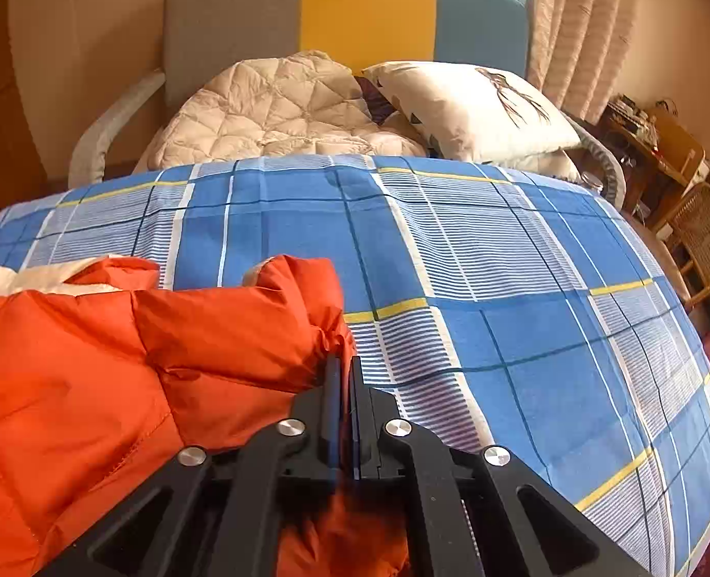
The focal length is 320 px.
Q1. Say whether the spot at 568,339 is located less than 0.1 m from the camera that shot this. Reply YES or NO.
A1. NO

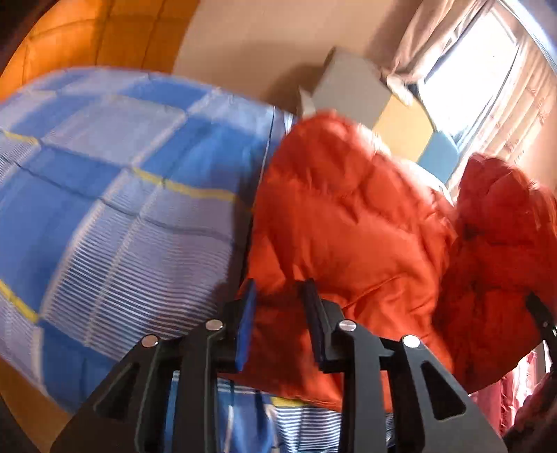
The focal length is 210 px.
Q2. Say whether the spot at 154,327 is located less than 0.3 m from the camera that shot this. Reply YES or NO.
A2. YES

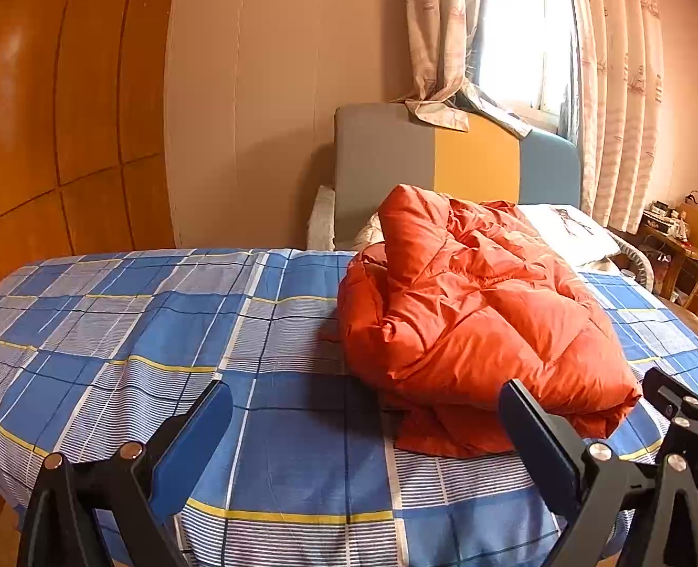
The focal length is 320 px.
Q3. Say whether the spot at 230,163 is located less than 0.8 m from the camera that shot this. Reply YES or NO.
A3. NO

